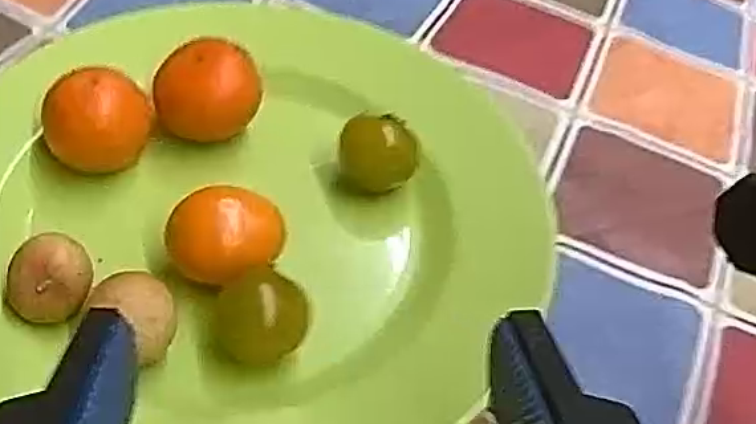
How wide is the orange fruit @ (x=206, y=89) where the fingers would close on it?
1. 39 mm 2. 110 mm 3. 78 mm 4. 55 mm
1
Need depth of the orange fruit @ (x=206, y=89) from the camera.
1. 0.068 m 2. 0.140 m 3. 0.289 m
3
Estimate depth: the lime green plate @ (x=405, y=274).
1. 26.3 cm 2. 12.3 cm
1
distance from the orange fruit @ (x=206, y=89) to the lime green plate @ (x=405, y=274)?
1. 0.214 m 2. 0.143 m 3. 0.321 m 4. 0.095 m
4
